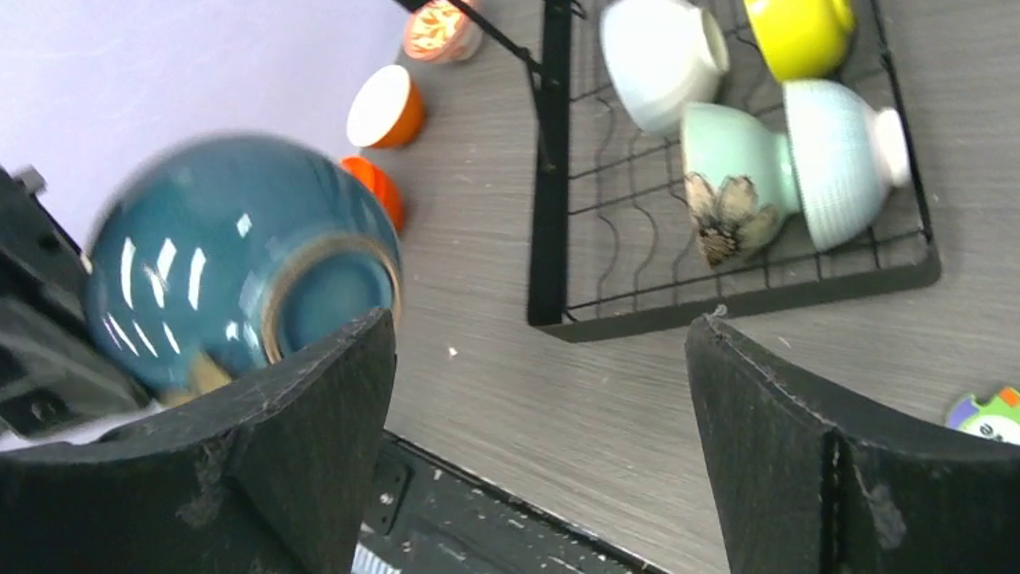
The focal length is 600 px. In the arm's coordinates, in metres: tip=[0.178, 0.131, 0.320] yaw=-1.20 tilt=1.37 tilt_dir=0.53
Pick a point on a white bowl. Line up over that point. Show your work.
White bowl: at (667, 57)
Spot straight below the gripper: (845, 449)
Gap right in the image: about -0.044 m
Gap up in the image: about 0.265 m
Image right, in the arm's axes = (cos(yaw), sin(yaw)) = (cos(-1.20), sin(-1.20)) = (0.362, -0.932)
Image up, in the arm's axes = (-sin(yaw), cos(yaw)) = (0.932, 0.362)
Move = gap right * image right + gap up * image up = -0.044 * (0.362, -0.932) + 0.265 * (0.932, 0.362) = (0.231, 0.137) m
Goal = tip + move = (0.178, 0.131) + (0.231, 0.137) = (0.409, 0.268) m
Distance to move = sqrt(0.231^2 + 0.137^2) = 0.269 m
Lined up to begin with (within 0.02 m)? 0.269 >= 0.02, so no
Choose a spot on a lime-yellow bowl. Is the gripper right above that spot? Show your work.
Lime-yellow bowl: at (797, 2)
Spot straight below the gripper: (845, 449)
Gap right in the image: about 0.049 m (measured parallel to the ground, though from here the point appears left of the landing spot)
Gap up in the image: about 0.261 m
Image right, in the arm's axes = (cos(yaw), sin(yaw)) = (cos(-1.20), sin(-1.20)) = (0.362, -0.932)
Image up, in the arm's axes = (-sin(yaw), cos(yaw)) = (0.932, 0.362)
Move = gap right * image right + gap up * image up = 0.049 * (0.362, -0.932) + 0.261 * (0.932, 0.362) = (0.261, 0.049) m
Goal = tip + move = (0.178, 0.131) + (0.261, 0.049) = (0.439, 0.180) m
Distance to move = sqrt(0.261^2 + 0.049^2) = 0.266 m
Lined up (within 0.02 m)? 0.266 >= 0.02, so no
